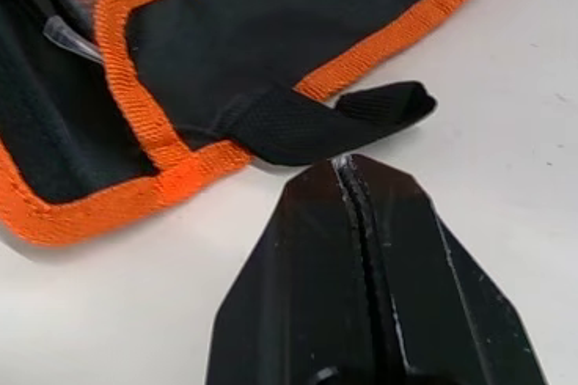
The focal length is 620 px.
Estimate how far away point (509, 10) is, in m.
0.20
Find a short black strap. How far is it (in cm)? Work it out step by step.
Position in the image: (321, 113)
Edges: (217, 127), (418, 122)
Apparent span = sqrt((418 - 217)^2 + (127 - 122)^2) = 201 px
Real span: about 5.4 cm
Depth = focal length * real span / apparent span = 620 * 5.4 / 201 = 16.7 cm
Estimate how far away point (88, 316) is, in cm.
13.6
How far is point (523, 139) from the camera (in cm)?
17.1
